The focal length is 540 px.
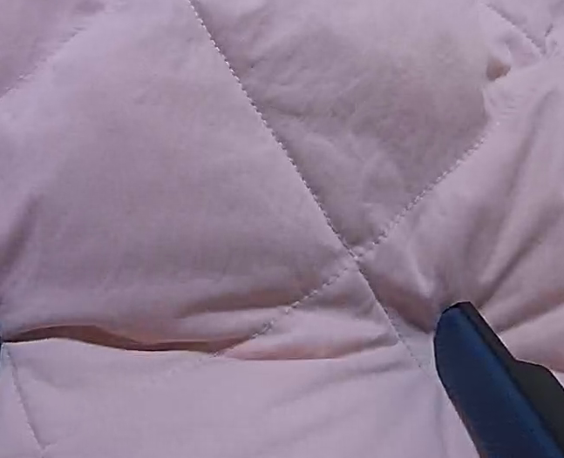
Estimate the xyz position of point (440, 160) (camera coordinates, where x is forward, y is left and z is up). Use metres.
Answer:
(0.108, -0.033, 0.014)

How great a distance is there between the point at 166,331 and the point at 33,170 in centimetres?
4.1

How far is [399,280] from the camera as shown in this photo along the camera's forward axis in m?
0.103

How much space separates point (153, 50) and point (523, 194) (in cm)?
8.4

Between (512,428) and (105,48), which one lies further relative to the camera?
(105,48)

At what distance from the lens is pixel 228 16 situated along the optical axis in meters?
0.106

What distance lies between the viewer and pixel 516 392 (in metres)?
0.081

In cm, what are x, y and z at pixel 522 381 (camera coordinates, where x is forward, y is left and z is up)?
(8.3, -4.2, -2.7)

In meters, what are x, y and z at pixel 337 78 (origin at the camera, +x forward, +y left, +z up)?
(0.106, -0.012, 0.030)

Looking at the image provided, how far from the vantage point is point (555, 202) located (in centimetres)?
10.7

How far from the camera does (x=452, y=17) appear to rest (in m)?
0.116

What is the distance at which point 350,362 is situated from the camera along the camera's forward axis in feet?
0.323

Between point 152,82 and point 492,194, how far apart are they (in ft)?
0.242

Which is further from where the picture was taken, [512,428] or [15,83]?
[15,83]

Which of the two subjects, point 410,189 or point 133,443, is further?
point 410,189

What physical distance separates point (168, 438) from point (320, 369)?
3.0cm

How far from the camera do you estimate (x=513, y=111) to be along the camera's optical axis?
0.112 meters

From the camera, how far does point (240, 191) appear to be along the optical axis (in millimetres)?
100

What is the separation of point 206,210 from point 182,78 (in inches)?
1.07

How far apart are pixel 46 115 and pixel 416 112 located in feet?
0.251

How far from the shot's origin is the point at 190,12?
0.350ft
